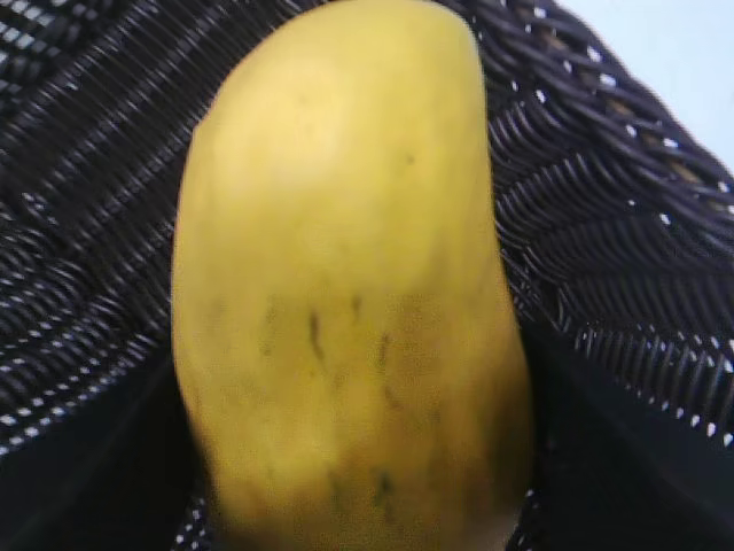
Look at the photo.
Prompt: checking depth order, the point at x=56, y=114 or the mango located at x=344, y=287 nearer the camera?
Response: The mango located at x=344, y=287.

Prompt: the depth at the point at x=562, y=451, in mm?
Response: 97 mm.

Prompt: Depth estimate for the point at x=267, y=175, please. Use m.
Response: 0.073 m.

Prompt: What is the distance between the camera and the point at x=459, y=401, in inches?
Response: 3.2 in.

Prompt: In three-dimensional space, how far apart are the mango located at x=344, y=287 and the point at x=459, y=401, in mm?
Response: 25 mm.

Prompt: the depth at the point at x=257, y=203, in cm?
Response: 7.4 cm.

